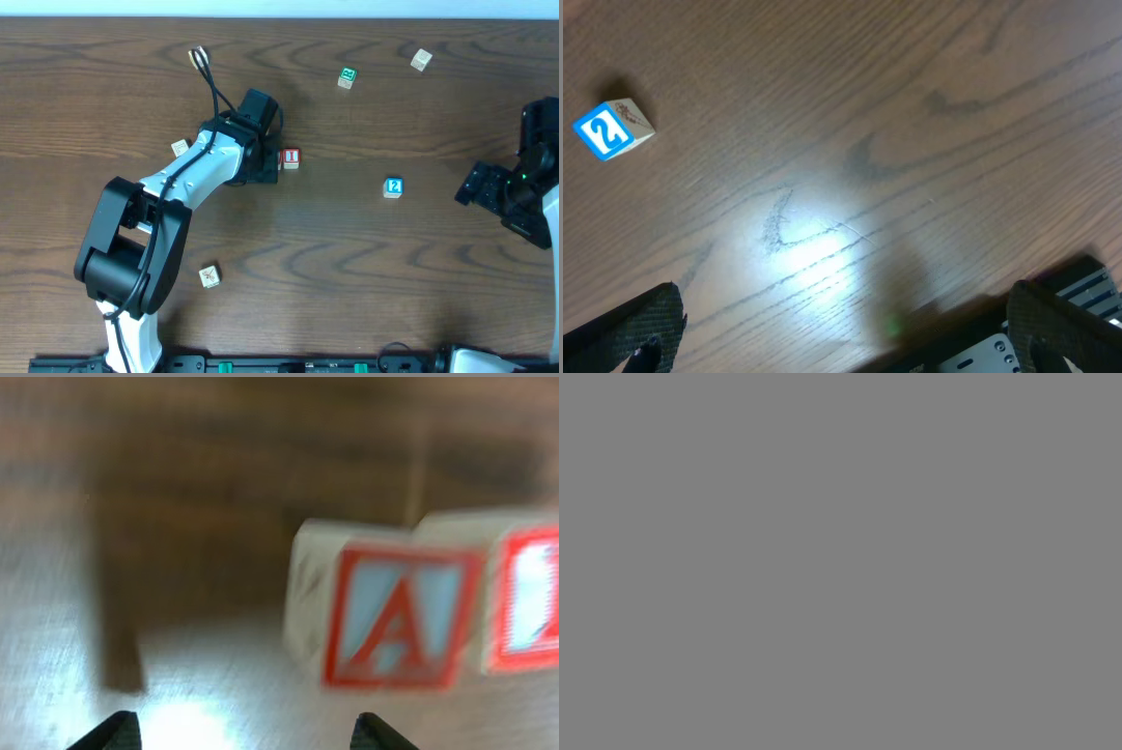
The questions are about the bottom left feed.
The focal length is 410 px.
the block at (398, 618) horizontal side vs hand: right
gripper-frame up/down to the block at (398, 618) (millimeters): up 32
